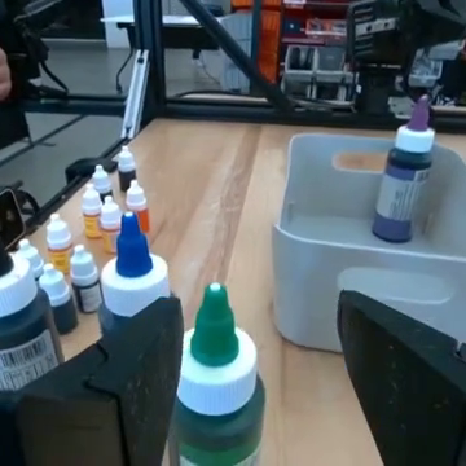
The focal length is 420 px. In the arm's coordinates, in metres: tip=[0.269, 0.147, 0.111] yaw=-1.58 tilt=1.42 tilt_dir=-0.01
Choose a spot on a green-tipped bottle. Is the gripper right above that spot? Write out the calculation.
Green-tipped bottle: pixel (221, 394)
Going straight down, the gripper lands at: (261, 429)
Offset right in the picture ≈ -0.012 m
Offset up in the picture ≈ 0.001 m
Picture right, in the arm's axes = (cos(yaw), sin(yaw)) = (cos(-1.58), sin(-1.58)) = (-0.009, -1.000)
Picture up, in the arm's axes = (-sin(yaw), cos(yaw)) = (1.000, -0.009)
Move = offset right × picture right + offset up × picture up = -0.012 × (-0.009, -1.000) + 0.001 × (1.000, -0.009) = (0.001, 0.012) m
New position = tip + move = (0.269, 0.147) + (0.001, 0.012) = (0.270, 0.159) m
Length of the move = √(0.001² + 0.012²) = 0.012 m
Lined up (within 0.02 m)? 0.012 < 0.02, so yes
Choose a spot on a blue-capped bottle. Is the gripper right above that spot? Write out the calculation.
Blue-capped bottle: pixel (135, 272)
Going straight down, the gripper lands at: (261, 429)
Offset right in the picture ≈ -0.046 m
Offset up in the picture ≈ 0.053 m
Picture right, in the arm's axes = (cos(yaw), sin(yaw)) = (cos(-1.58), sin(-1.58)) = (-0.009, -1.000)
Picture up, in the arm's axes = (-sin(yaw), cos(yaw)) = (1.000, -0.009)
Move = offset right × picture right + offset up × picture up = -0.046 × (-0.009, -1.000) + 0.053 × (1.000, -0.009) = (0.053, 0.046) m
New position = tip + move = (0.269, 0.147) + (0.053, 0.046) = (0.322, 0.193) m
Length of the move = √(0.053² + 0.046²) = 0.070 m
Lined up (within 0.02 m)? 0.070 ≥ 0.02, so no
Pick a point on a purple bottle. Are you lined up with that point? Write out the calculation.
Purple bottle: pixel (408, 161)
Going straight down, the gripper lands at: (261, 429)
Offset right in the picture ≈ 0.137 m
Offset up in the picture ≈ 0.234 m
Picture right, in the arm's axes = (cos(yaw), sin(yaw)) = (cos(-1.58), sin(-1.58)) = (-0.009, -1.000)
Picture up, in the arm's axes = (-sin(yaw), cos(yaw)) = (1.000, -0.009)
Move = offset right × picture right + offset up × picture up = 0.137 × (-0.009, -1.000) + 0.234 × (1.000, -0.009) = (0.233, -0.139) m
New position = tip + move = (0.269, 0.147) + (0.233, -0.139) = (0.502, 0.008) m
Length of the move = √(0.233² + (-0.139)²) = 0.271 m
Lined up (within 0.02 m)? 0.271 ≥ 0.02, so no
